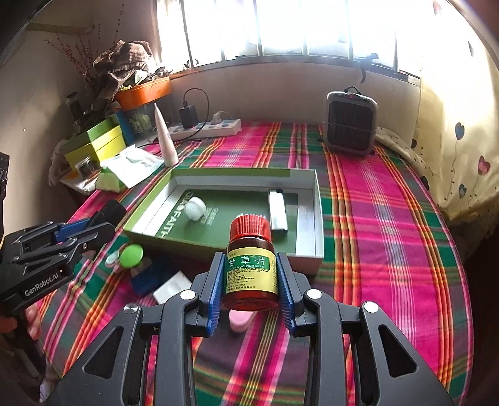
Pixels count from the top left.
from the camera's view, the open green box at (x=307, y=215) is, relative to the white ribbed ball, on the right.
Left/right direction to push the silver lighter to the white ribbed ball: left.
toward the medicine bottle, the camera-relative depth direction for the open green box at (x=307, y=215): closer
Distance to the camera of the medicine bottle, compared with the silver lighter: closer.
